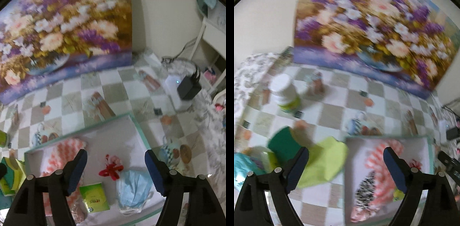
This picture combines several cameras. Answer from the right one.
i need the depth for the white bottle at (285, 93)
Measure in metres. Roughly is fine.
0.19m, roughly.

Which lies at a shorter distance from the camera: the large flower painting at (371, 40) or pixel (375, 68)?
The nearer one is the large flower painting at (371, 40).

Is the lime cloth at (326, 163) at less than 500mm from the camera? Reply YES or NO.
YES.

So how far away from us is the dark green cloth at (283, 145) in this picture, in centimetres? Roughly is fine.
19cm or so.

